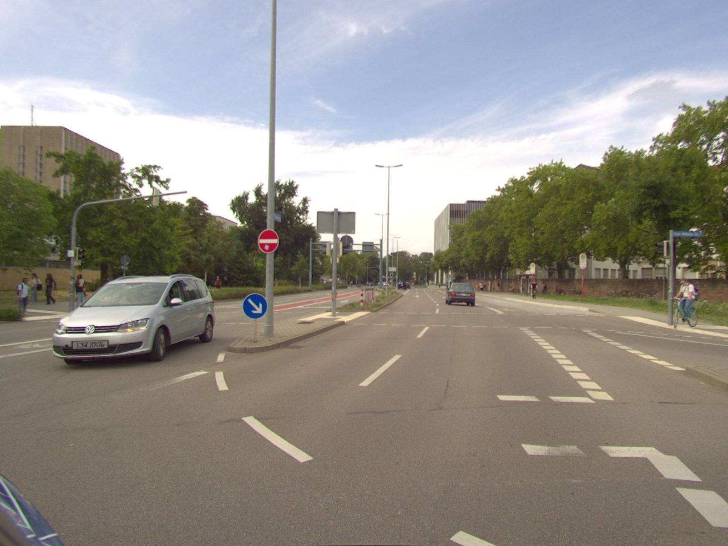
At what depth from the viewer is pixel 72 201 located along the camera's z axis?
35.4 metres

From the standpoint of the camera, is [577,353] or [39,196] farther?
[39,196]

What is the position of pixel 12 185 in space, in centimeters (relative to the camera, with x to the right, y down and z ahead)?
(-2018, -487, 2638)

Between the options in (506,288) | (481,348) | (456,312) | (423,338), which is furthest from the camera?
(506,288)

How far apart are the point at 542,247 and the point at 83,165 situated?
52051 mm

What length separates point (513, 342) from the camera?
1119cm

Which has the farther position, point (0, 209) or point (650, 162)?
point (650, 162)

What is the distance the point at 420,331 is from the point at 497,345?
319 cm

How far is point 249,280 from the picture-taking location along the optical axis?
69.9 m

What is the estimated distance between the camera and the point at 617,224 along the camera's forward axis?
4714 cm

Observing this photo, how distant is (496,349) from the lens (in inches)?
391

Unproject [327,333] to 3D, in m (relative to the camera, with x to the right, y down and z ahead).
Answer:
(-1.07, 1.73, 13.32)

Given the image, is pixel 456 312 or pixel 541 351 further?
pixel 456 312

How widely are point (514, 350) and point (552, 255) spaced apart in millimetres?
61037

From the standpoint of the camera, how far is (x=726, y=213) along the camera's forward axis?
46.6 m

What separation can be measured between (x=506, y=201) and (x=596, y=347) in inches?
2540

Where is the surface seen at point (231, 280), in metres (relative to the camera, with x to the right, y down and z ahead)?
(-20.24, 1.19, 69.70)

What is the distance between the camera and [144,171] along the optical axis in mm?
41103

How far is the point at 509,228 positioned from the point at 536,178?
9.56 m

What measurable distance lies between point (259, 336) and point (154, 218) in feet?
101

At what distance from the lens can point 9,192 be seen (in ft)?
77.2

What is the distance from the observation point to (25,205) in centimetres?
2355

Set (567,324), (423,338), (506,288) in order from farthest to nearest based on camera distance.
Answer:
1. (506,288)
2. (567,324)
3. (423,338)
